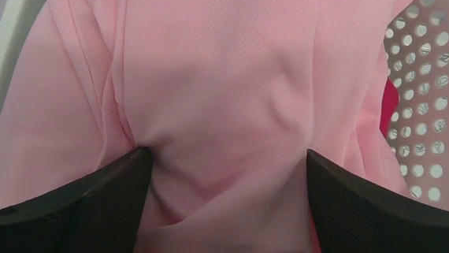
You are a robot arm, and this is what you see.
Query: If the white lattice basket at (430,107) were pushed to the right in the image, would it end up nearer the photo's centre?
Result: no
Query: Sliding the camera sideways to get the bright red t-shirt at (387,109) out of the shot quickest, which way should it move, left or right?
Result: left
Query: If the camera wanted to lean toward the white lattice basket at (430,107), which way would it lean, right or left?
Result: right
